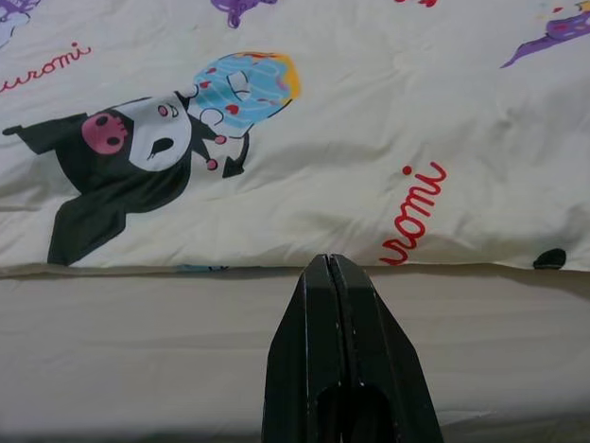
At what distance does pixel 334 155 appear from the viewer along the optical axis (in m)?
0.315

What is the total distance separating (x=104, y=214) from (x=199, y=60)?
0.635 ft

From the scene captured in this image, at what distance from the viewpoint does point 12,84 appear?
44.4 centimetres

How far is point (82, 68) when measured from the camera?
0.445m

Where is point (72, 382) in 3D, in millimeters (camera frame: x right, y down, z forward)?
(-164, 118, 289)

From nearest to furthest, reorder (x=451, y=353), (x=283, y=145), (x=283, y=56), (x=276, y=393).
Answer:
1. (x=276, y=393)
2. (x=451, y=353)
3. (x=283, y=145)
4. (x=283, y=56)

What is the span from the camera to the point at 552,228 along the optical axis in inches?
9.85

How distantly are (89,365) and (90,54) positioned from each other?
14.09 inches

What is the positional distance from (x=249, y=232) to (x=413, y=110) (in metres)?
0.167

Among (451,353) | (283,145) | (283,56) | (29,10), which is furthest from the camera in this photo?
(29,10)

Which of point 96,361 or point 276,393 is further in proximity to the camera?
point 96,361

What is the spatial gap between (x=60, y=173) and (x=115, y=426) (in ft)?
0.727

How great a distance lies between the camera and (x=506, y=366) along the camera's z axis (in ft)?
0.829

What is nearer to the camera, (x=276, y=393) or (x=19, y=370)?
(x=276, y=393)

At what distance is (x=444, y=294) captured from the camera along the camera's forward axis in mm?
277

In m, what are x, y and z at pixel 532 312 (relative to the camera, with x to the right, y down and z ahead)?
(0.163, 0.063, 0.267)

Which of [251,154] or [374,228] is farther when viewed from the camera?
[251,154]

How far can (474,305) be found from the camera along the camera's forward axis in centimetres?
27.2

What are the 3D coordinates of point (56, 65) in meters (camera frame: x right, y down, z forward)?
(-0.278, -0.181, 0.456)

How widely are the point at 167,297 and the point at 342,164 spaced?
17.5 cm

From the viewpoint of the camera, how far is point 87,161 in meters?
0.356

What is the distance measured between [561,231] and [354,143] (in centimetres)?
15.6

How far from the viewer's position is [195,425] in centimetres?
26.4
